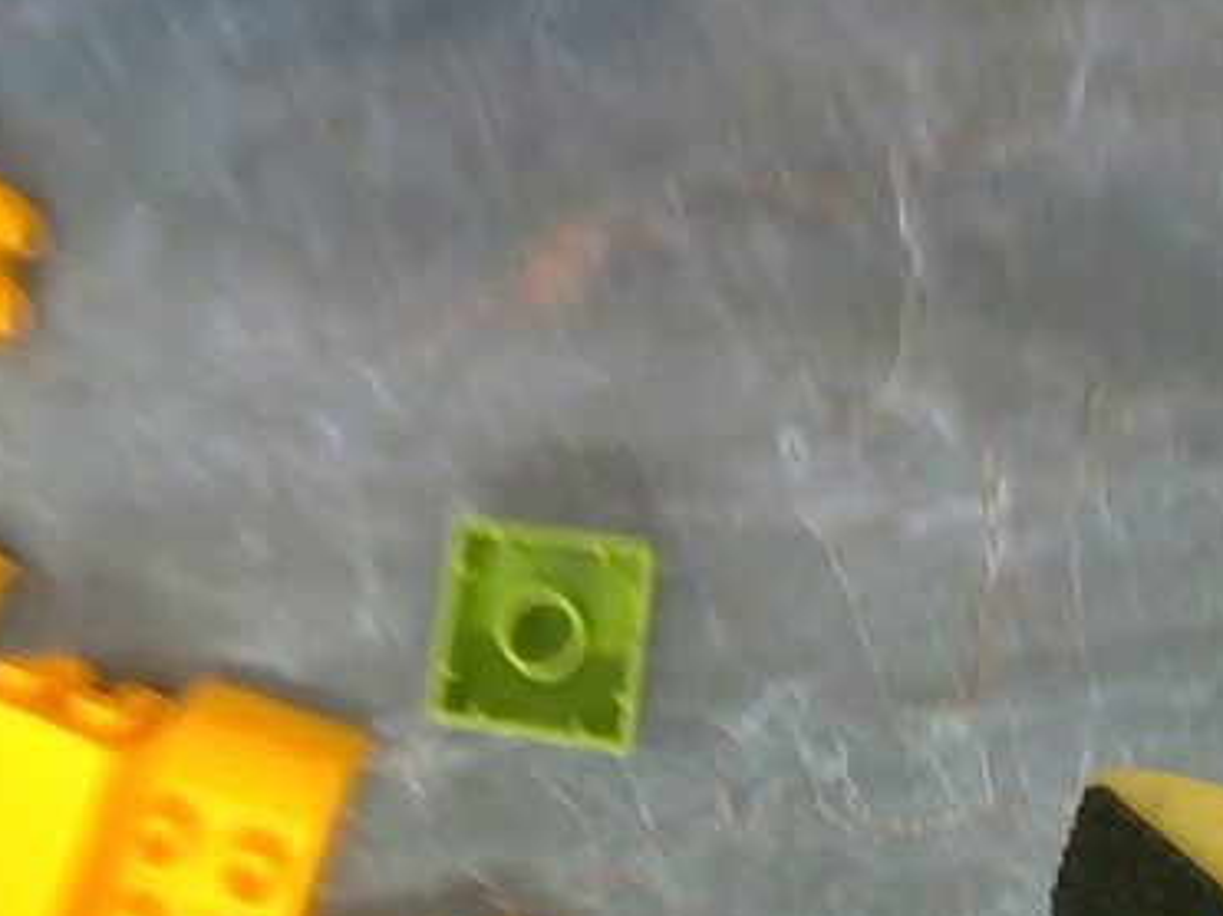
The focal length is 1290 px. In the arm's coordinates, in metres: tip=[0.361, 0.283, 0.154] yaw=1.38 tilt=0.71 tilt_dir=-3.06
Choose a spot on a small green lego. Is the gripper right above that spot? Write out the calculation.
Small green lego: at (542, 627)
Spot straight below the gripper: (623, 730)
Gap right in the image ≈ -0.012 m
Gap up in the image ≈ 0.015 m
Image right, in the arm's axes = (cos(yaw), sin(yaw)) = (cos(1.38), sin(1.38)) = (0.190, 0.982)
Image up, in the arm's axes = (-sin(yaw), cos(yaw)) = (-0.982, 0.190)
Move = gap right × image right + gap up × image up = -0.012 × (0.190, 0.982) + 0.015 × (-0.982, 0.190) = (-0.017, -0.009) m
New position = tip + move = (0.361, 0.283) + (-0.017, -0.009) = (0.344, 0.274) m
Distance to move = √((-0.017)² + (-0.009)²) = 0.019 m
Lined up (within 0.02 m)? 0.019 < 0.02, so yes
